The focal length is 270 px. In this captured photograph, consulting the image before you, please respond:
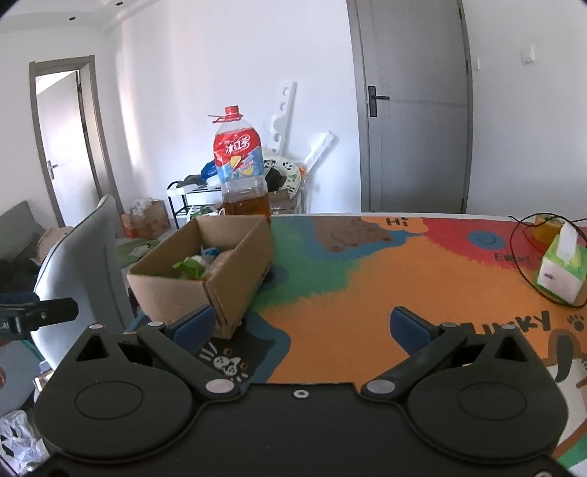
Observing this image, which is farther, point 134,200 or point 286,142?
point 134,200

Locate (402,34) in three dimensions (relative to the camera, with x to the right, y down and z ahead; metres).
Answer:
(0.711, -1.465, 1.413)

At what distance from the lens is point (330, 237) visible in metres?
0.591

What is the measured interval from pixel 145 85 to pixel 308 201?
1.903 meters

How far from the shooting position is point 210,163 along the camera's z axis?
6.725 feet

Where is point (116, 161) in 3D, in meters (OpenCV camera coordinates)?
(-1.910, -0.835, 2.275)

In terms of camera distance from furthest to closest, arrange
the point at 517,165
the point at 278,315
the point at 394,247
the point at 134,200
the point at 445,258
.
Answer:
the point at 134,200 > the point at 517,165 > the point at 394,247 > the point at 445,258 > the point at 278,315

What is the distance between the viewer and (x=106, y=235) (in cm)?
53.8

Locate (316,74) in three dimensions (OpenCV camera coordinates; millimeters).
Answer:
(108, -1206, 1699)

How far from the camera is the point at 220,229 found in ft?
1.644

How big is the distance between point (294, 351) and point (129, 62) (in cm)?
291.2

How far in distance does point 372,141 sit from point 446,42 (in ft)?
3.310

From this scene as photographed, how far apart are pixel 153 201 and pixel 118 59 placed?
62.86 inches

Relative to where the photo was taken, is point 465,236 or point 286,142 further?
point 286,142

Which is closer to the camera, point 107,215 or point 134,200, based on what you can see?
point 107,215

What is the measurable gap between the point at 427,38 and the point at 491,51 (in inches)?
20.52

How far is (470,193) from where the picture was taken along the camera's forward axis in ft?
5.878

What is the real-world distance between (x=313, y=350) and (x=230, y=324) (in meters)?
0.112

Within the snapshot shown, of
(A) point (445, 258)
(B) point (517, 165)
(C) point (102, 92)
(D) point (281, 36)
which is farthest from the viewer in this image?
(C) point (102, 92)

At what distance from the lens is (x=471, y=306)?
0.350m

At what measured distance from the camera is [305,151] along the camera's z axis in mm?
1996

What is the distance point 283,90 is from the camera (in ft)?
5.900

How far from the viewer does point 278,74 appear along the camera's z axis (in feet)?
5.709
